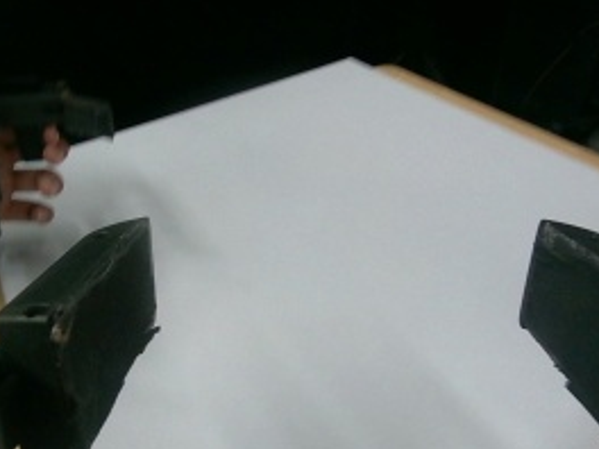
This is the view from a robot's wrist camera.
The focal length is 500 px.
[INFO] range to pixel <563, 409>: 0.283 meters.
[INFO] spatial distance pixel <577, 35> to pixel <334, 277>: 1.417 meters.
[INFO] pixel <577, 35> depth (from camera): 1.416 meters.
